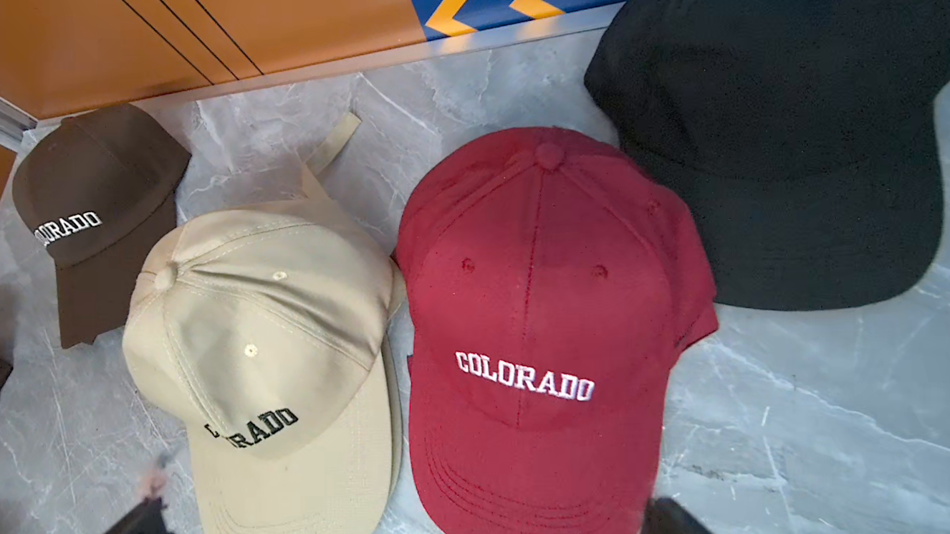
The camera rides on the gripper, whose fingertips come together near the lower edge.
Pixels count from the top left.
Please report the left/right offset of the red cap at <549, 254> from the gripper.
2.9 inches right.
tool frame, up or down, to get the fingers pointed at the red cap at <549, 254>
Down.
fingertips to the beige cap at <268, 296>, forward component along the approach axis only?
8.2 inches.
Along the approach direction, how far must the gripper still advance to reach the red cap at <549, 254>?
6.4 inches.
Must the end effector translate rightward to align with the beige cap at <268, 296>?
No.
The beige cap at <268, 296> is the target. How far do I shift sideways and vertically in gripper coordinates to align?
3.6 inches left; 3.0 inches down.
